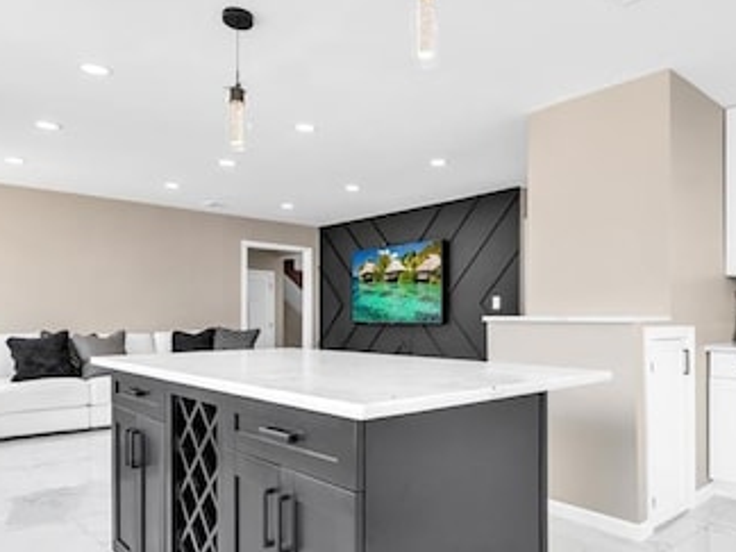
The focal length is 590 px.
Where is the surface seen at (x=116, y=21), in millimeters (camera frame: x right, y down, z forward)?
(-1129, -1163, 3014)

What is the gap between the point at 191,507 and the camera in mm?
2073

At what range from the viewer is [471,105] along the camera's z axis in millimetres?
3904

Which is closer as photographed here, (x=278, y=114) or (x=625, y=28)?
(x=625, y=28)

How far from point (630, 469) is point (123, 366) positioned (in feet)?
7.82

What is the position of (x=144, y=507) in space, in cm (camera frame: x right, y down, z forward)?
(-85, 91, 239)

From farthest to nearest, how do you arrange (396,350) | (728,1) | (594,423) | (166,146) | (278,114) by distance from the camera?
(396,350) → (166,146) → (278,114) → (594,423) → (728,1)

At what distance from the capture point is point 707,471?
3.31 meters

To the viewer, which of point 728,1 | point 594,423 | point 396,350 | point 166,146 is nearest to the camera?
point 728,1

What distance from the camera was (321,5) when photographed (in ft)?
9.01

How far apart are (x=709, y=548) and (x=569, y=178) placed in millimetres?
2176

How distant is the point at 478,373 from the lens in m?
1.70

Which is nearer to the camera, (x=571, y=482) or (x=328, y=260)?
(x=571, y=482)

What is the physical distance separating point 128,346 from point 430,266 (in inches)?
139

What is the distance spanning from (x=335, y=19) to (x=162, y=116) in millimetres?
2005

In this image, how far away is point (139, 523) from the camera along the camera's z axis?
242 cm

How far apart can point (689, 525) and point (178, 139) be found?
4.48 metres

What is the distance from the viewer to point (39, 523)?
3364 millimetres

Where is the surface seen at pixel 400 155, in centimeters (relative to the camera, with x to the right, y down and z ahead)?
(33, -103, 528)

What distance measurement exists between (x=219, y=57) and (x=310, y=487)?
2.65 m

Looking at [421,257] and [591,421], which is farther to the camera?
[421,257]

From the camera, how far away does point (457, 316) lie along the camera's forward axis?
7.05 m

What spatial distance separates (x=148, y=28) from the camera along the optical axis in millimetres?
3071
